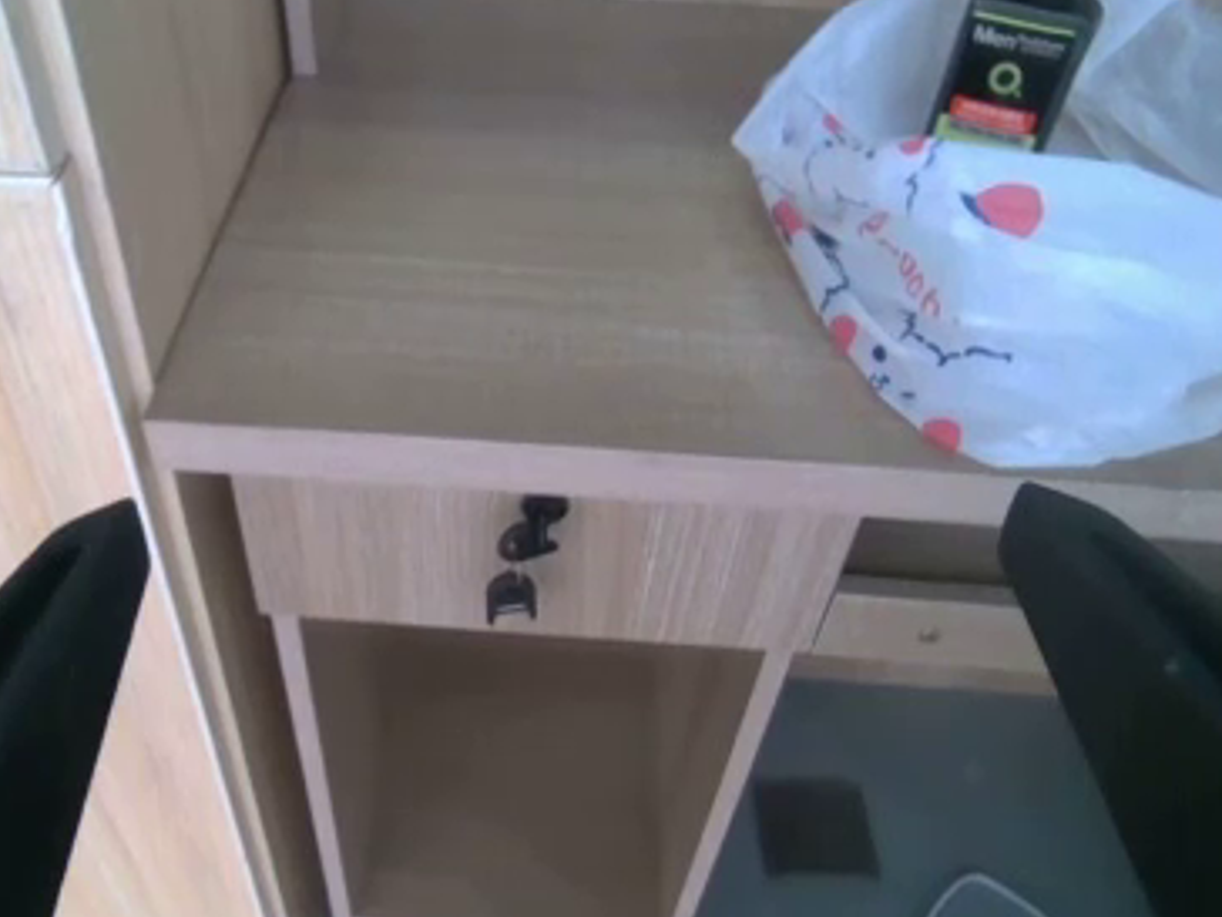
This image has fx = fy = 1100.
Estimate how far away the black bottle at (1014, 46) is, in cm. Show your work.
Physical size ≈ 5.9 cm
Edge pixels: (960, 28), (1075, 66)
Size in the image = sqrt((1075 - 960)^2 + (66 - 28)^2) = 121 px
Distance from the camera = focal length * physical size / size in the image = 1100 * 5.9 / 121 = 53.6 cm
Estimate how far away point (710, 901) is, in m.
1.08
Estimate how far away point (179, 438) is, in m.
0.48
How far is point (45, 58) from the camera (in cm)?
37.8
